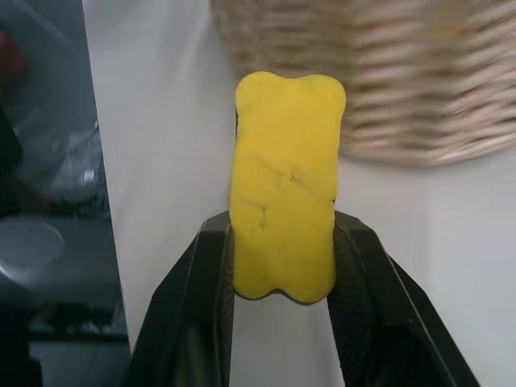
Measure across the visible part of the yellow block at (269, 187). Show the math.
True span: about 2.8 cm
Endpoints: (230, 185), (336, 191)
Span in the image = sqrt((336 - 230)^2 + (191 - 185)^2) = 106 px
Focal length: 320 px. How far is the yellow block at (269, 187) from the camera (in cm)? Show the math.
Distance = focal length * true span / span in the image = 320 * 2.8 / 106 = 8.5 cm
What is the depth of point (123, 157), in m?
0.230
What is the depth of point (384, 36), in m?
0.105
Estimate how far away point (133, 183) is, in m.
0.217
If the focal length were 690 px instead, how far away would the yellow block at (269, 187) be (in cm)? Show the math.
Distance = focal length * true span / span in the image = 690 * 2.8 / 106 = 18.2 cm
